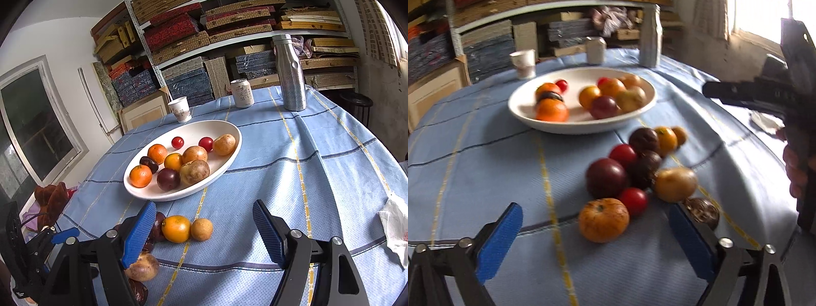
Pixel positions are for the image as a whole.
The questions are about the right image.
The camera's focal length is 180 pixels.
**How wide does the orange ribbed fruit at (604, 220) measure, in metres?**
Roughly 0.040 metres

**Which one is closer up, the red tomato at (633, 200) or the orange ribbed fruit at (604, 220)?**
The orange ribbed fruit

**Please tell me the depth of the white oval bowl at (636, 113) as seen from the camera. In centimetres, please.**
Roughly 22.5 centimetres

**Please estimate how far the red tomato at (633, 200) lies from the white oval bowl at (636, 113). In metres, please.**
Roughly 0.121 metres

